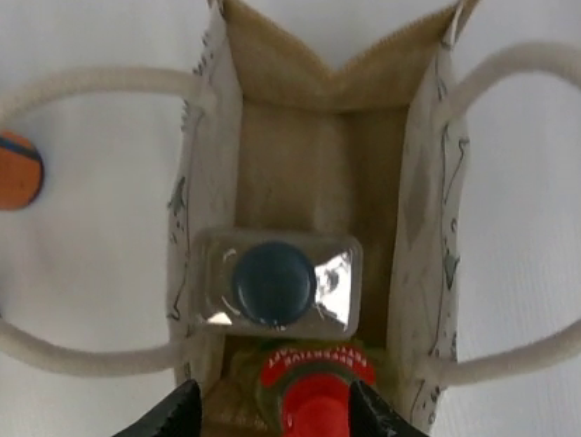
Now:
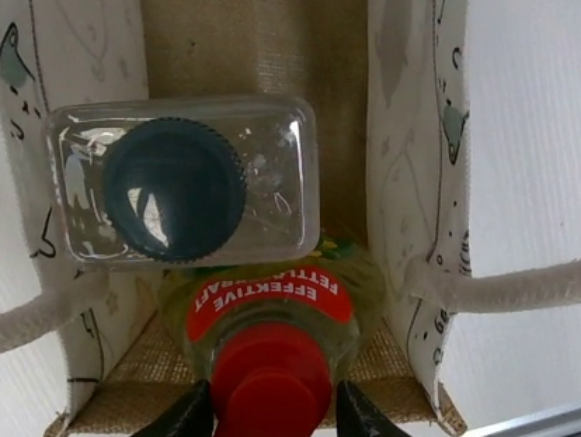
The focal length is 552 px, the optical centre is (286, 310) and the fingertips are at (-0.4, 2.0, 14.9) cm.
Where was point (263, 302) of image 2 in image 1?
[317, 363]
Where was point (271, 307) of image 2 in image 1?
[322, 366]
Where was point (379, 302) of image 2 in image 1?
[393, 386]
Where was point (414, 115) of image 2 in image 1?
[427, 258]
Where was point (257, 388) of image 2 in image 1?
[310, 411]
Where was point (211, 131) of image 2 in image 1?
[299, 251]
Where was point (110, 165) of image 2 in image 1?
[234, 264]
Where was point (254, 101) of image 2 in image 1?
[326, 237]
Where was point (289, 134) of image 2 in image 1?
[345, 259]
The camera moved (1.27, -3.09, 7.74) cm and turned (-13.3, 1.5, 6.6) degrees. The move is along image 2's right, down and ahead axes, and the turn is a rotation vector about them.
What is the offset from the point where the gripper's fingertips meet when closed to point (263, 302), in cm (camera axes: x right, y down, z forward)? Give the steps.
Match in image 1: (317, 363)
Lens distortion: small
With the camera's turn undone = (317, 363) rotated by (13.3, -1.5, -6.6) degrees = (301, 231)
Shift in y = 231 − 302 = -71 px
Pixels from centre = 231 − 310 = -79 px
Depth = (focal length × move down − pixels from centre × move ahead) / shift = (552 × (-3.09) − (-79) × 7.74) / (-71) = (-1705.68 − (-611.46)) / (-71) = -1094.22 / (-71) = 15.4 cm
Right of the camera = (x − centre x) × depth / focal length = (263 − 286) × 15.4 / 552 = -0.6 cm
Down from the camera = (y − centre y) × depth / focal length = (302 − 310) × 15.4 / 552 = -0.2 cm
From the fingertips = (right, down, depth) − fingertips = (-0.6, -0.2, 15.4) − (-0.4, 2.0, 14.9) = (-0.2, -2.2, 0.5) cm
Between the fingers? no
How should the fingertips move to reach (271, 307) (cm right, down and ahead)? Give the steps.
Match in image 1: (322, 366)
Lens distortion: small
With the camera's turn undone = (322, 366) rotated by (13.3, -1.5, -6.6) degrees = (306, 234)
Shift in y = 234 − 307 = -73 px
Pixels from centre = 234 − 310 = -76 px
Depth = (focal length × move down − pixels from centre × move ahead) / shift = (552 × (-3.09) − (-76) × 7.74) / (-73) = (-1705.68 − (-588.24)) / (-73) = -1117.44 / (-73) = 15.3 cm
Right of the camera = (x − centre x) × depth / focal length = (271 − 286) × 15.3 / 552 = -0.4 cm
Down from the camera = (y − centre y) × depth / focal length = (307 − 310) × 15.3 / 552 = -0.1 cm
From the fingertips = (right, down, depth) − fingertips = (-0.4, -0.1, 15.3) − (-0.4, 2.0, 14.9) = (0.0, -2.1, 0.4) cm
Between the fingers? no
